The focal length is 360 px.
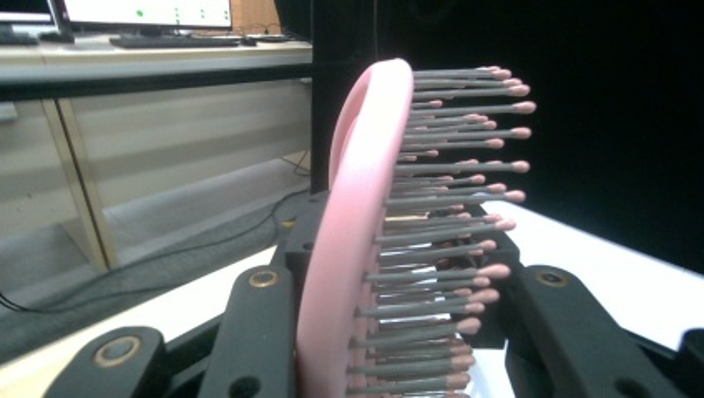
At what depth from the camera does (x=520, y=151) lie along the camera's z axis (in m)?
1.185

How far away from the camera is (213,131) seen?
140.6 cm

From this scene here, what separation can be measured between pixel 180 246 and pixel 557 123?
1.435 meters

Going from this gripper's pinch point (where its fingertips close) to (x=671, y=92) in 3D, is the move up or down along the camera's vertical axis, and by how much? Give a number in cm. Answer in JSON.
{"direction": "up", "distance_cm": 27.3}

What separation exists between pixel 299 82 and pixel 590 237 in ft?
4.683

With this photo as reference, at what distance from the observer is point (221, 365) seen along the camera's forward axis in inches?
2.09

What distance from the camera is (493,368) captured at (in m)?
0.272

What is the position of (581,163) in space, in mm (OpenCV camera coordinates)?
(682, -107, 1064)

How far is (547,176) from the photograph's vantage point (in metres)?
1.147

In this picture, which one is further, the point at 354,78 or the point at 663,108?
the point at 354,78

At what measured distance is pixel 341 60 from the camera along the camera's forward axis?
1269mm

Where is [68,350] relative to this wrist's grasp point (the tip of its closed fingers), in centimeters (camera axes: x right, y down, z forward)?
(-23.2, 11.1, 16.6)

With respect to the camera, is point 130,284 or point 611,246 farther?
point 130,284

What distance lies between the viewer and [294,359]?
0.060m

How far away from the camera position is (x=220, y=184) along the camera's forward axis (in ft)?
5.449

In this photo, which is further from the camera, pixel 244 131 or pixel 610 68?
pixel 244 131

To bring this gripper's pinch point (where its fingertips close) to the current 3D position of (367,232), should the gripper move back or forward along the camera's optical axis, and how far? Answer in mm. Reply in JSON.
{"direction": "back", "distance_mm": 52}

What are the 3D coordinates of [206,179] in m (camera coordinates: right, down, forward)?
(-0.655, -0.087, 1.616)

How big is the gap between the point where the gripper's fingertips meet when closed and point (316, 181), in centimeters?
136.0

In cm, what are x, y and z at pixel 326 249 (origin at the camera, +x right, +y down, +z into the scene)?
(-0.4, 0.9, 6.1)

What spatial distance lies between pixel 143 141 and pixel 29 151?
301mm

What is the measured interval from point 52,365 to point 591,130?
122.6 cm

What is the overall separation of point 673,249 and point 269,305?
126.7 cm

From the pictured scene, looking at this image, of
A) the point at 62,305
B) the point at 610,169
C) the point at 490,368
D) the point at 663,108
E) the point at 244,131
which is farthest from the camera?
the point at 244,131

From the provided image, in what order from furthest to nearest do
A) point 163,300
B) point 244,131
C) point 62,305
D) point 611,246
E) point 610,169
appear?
1. point 244,131
2. point 62,305
3. point 610,169
4. point 611,246
5. point 163,300

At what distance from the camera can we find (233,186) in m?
1.717

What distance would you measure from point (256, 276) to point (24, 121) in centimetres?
126.8
